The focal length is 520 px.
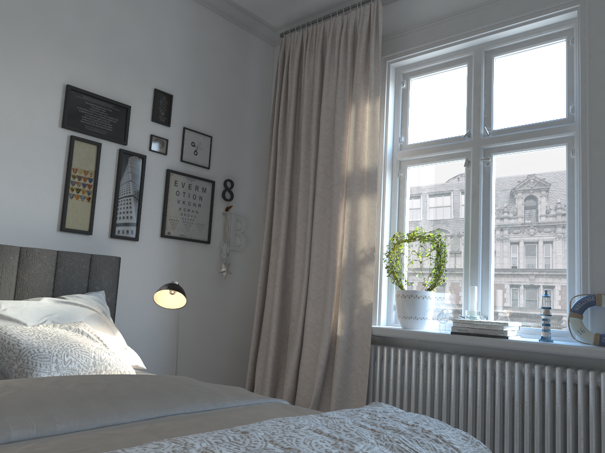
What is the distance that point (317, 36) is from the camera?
11.0ft

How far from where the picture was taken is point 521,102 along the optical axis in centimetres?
278

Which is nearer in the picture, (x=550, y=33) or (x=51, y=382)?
(x=51, y=382)

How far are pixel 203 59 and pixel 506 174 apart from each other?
201cm

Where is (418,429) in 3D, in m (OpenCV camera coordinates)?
(0.27, 0.46, 1.23)

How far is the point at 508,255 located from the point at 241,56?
2.24 metres

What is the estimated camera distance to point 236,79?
3623 mm

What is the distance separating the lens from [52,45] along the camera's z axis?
8.77 feet

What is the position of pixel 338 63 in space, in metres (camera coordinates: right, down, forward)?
(0.22, -1.06, 3.21)

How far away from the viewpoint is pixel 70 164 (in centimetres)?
270

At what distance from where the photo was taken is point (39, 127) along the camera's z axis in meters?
2.61

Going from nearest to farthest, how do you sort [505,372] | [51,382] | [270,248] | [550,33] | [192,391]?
[51,382] < [192,391] < [505,372] < [550,33] < [270,248]

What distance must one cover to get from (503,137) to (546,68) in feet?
1.34

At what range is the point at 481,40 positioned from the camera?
2.88 m

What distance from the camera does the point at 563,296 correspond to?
253 centimetres

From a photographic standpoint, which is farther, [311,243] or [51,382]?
[311,243]

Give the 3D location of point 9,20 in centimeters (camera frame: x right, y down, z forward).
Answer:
(-141, -104, 252)

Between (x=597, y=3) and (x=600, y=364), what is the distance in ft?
5.48

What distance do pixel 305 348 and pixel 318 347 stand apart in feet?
0.27

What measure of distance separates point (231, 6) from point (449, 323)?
8.09 feet

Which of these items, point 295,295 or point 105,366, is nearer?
point 105,366

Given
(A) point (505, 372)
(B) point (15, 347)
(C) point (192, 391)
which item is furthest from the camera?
(A) point (505, 372)

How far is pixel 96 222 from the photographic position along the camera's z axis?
282 centimetres
